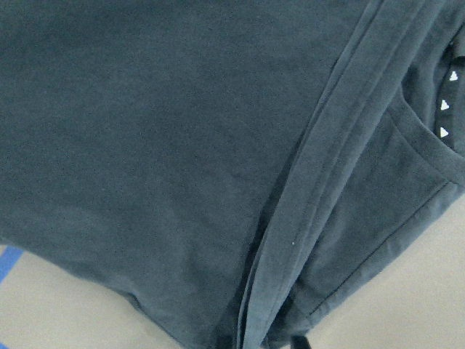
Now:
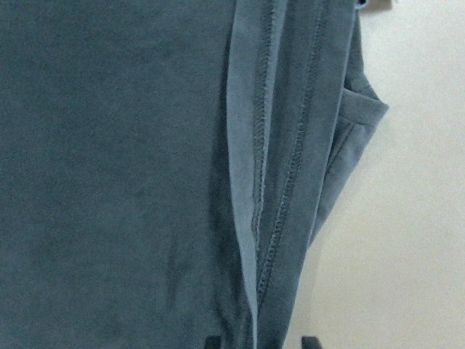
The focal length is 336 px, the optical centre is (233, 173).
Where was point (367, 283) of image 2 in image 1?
out of view
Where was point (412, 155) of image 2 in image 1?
out of view
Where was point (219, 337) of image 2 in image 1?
out of view
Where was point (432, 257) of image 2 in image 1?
out of view
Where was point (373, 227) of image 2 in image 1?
[416, 334]
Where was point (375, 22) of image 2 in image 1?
out of view
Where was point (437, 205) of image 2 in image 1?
out of view
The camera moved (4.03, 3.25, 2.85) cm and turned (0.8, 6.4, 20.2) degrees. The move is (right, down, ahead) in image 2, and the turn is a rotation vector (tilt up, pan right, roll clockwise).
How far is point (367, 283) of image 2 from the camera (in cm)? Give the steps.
Match in image 1: out of view, so can't triangulate
Depth by eye ≈ 19.9 cm
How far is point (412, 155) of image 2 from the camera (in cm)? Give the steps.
Match in image 1: out of view, so can't triangulate
Depth by eye ≈ 21.3 cm
